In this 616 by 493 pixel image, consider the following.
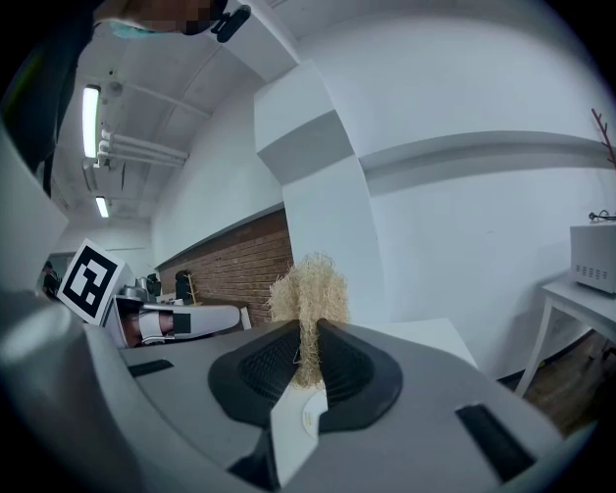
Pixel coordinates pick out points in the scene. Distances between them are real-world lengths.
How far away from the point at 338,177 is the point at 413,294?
64.4 cm

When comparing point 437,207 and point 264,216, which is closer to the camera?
point 437,207

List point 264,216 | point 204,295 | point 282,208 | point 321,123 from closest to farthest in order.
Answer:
point 321,123 → point 282,208 → point 264,216 → point 204,295

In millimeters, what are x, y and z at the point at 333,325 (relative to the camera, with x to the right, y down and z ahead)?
(17, 54, 93)

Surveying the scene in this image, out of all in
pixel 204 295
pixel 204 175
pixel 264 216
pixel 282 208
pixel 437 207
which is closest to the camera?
pixel 437 207

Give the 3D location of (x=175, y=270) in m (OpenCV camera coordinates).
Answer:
(-2.551, 0.449, 2.285)

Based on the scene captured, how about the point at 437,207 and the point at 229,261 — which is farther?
the point at 229,261

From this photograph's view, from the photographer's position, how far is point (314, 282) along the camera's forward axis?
0.109 metres

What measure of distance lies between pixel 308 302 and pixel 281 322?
0.082 feet

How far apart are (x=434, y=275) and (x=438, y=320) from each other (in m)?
0.235

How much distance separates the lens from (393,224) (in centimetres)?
64.4

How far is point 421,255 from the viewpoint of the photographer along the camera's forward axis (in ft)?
1.923

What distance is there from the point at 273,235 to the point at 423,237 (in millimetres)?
893

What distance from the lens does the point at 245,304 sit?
1.189 meters

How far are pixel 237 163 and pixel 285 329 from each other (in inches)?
49.51

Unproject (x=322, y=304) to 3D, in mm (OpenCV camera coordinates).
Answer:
(10, 42, 103)

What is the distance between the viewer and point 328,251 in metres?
0.630

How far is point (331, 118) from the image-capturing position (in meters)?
0.456

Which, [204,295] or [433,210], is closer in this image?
[433,210]

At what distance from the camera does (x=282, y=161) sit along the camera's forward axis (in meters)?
0.632

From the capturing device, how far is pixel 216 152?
1.173 meters

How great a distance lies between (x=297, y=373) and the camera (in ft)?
0.316

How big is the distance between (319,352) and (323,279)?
0.184 feet
